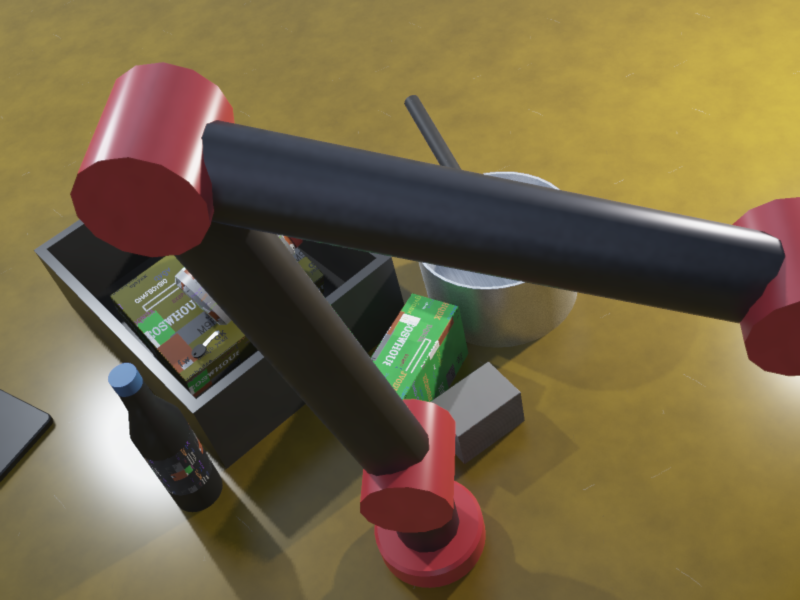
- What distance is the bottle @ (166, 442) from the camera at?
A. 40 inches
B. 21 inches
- A
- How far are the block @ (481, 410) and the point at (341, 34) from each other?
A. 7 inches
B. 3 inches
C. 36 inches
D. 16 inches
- C
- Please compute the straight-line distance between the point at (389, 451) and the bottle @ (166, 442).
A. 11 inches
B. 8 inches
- A
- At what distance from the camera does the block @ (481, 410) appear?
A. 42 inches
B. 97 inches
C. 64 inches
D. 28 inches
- A
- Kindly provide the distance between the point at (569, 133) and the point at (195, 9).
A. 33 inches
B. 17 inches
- A
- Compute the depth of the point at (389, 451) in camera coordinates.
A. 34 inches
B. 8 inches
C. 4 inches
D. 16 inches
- A
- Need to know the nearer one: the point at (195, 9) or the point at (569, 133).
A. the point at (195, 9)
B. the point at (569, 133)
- B
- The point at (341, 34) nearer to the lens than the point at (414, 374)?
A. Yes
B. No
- B
